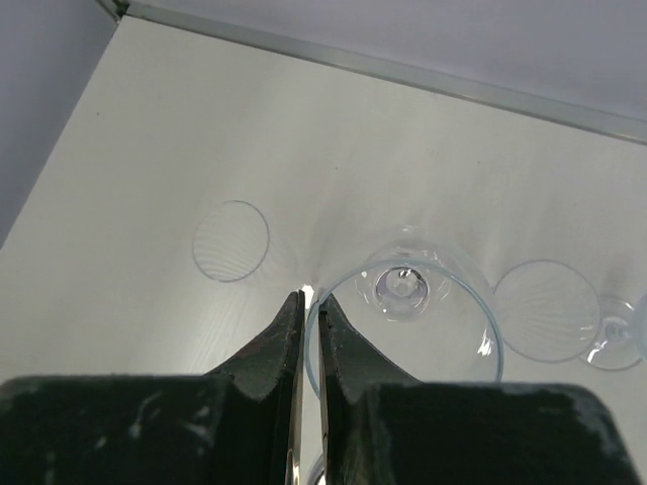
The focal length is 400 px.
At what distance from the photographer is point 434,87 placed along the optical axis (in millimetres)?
469

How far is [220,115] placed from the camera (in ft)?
1.712

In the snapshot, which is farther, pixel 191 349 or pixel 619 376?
pixel 191 349

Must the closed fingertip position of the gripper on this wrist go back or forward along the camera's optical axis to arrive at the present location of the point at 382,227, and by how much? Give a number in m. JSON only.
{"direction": "forward", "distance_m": 0.295}

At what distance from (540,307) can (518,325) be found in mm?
29

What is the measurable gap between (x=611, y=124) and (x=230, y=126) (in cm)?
43.9

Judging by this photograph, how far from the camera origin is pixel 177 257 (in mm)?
491

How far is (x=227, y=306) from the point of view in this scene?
18.23 inches

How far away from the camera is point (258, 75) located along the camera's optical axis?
522 millimetres

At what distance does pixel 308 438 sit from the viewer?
41.3cm

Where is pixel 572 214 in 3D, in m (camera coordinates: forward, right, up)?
(0.404, 0.256, 0.032)

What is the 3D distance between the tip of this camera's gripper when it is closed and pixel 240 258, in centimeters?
33.7

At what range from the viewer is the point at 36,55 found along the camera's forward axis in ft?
1.851

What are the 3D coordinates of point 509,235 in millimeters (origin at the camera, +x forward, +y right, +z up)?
(413, 194, 10)

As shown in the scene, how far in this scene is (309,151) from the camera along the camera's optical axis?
0.483 meters

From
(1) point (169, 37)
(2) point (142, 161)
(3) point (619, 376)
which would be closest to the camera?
(3) point (619, 376)

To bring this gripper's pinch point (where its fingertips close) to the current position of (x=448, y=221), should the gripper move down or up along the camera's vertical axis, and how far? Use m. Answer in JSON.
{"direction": "up", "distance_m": 0.046}

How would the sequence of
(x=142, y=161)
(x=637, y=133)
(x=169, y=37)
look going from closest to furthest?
(x=637, y=133) < (x=142, y=161) < (x=169, y=37)

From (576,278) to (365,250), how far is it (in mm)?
214

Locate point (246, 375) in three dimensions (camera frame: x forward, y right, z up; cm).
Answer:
(7.4, -1.4, -2.4)

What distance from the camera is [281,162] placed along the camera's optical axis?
48.8 centimetres

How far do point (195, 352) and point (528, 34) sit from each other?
0.480m

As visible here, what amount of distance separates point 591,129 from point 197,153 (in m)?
0.464

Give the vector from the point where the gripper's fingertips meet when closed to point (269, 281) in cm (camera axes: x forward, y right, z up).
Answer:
(31.0, -5.9, -2.1)

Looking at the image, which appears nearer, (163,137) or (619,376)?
(619,376)

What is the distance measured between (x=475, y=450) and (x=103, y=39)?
799 mm

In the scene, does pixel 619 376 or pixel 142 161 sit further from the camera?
pixel 142 161
